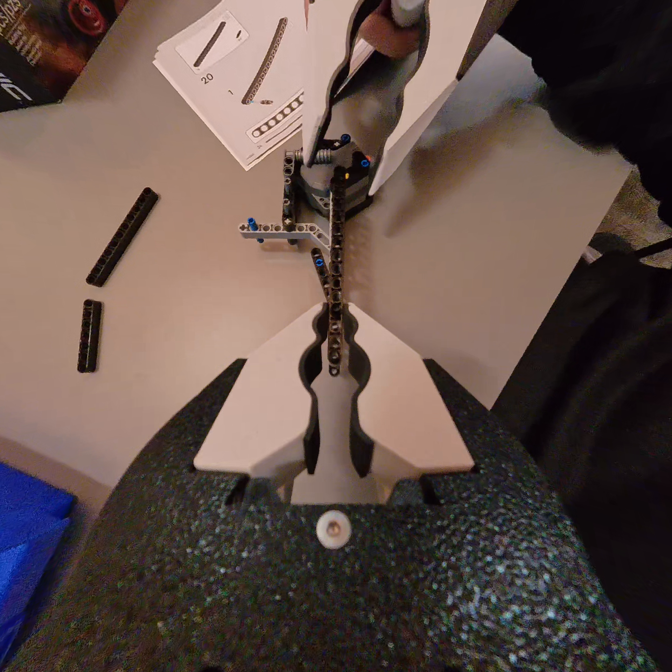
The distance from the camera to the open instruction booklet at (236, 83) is 0.236 metres.
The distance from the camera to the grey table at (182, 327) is 0.218 metres.
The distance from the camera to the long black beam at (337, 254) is 0.160 metres.
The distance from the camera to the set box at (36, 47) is 0.205 metres.
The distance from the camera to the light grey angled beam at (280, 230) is 0.200 metres.
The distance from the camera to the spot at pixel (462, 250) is 0.226 metres.
